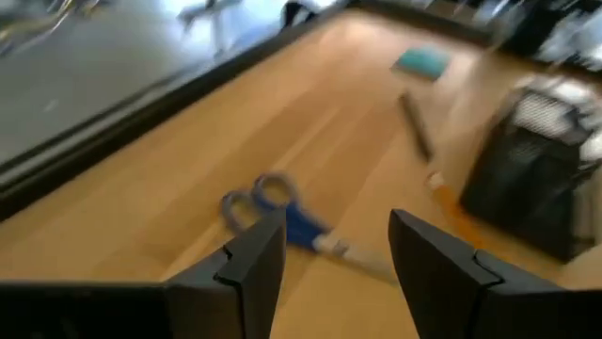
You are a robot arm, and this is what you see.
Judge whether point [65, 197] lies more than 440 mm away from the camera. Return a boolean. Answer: False
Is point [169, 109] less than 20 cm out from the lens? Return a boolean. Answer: False
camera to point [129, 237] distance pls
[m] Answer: Somewhere near 0.247 m.
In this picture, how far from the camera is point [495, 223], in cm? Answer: Maybe 29.3 cm.
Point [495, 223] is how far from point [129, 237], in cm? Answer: Looks like 33.2 cm.
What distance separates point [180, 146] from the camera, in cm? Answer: Close to 32.6 cm.
